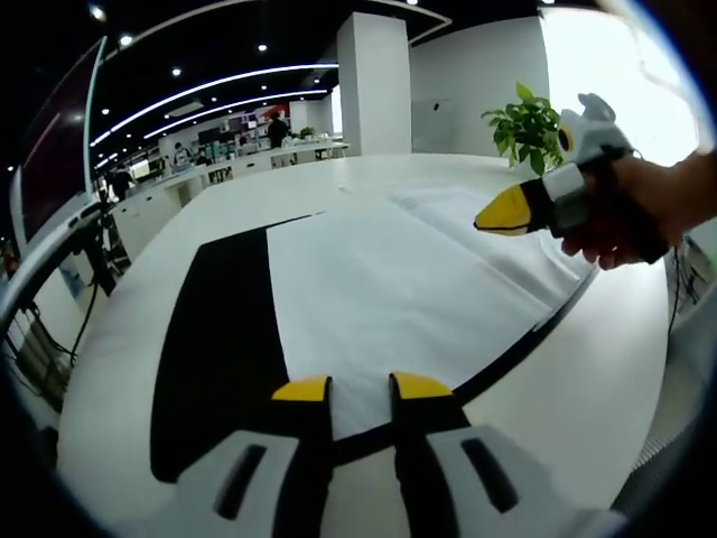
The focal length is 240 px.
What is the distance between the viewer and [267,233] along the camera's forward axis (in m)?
0.306

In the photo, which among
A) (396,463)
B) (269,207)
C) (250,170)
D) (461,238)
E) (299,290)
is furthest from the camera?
(250,170)

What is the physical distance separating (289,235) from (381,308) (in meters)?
0.175

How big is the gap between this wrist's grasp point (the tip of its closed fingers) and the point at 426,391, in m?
0.036

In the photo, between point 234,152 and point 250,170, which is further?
point 234,152

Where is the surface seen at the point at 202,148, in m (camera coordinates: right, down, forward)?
(-3.744, -2.831, 4.086)

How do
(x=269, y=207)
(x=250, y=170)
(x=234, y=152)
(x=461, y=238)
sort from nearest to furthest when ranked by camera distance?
(x=461, y=238) < (x=269, y=207) < (x=250, y=170) < (x=234, y=152)

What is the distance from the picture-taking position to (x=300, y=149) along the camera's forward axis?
7.020 ft

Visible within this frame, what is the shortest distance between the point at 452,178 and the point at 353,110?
255.1cm

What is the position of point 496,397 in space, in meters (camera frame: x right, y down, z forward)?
(0.078, 0.074, 0.104)

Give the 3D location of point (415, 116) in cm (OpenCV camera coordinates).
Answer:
(87.6, -247.7, 318.0)

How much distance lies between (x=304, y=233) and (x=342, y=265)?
0.315 feet

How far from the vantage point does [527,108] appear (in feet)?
1.759

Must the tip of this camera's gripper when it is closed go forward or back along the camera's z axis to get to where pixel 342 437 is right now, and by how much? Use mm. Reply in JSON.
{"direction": "back", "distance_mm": 22}

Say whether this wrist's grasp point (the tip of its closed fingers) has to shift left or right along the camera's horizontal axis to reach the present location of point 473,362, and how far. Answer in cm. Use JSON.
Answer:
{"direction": "right", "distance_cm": 6.3}

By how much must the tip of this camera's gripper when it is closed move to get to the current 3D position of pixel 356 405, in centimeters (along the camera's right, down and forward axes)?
(-0.6, 1.2, -0.7)

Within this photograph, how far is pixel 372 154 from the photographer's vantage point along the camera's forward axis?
2.675 m

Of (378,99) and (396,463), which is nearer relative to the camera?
(396,463)

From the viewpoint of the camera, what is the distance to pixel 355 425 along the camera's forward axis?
0.099m

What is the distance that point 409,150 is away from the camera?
2.859m

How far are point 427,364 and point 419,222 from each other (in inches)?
7.61

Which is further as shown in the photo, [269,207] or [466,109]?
[466,109]

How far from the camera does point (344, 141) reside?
9.456 ft

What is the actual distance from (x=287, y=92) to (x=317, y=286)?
7.146 metres

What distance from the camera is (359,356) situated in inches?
5.31

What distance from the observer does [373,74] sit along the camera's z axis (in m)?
2.103

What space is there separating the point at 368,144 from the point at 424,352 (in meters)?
2.901
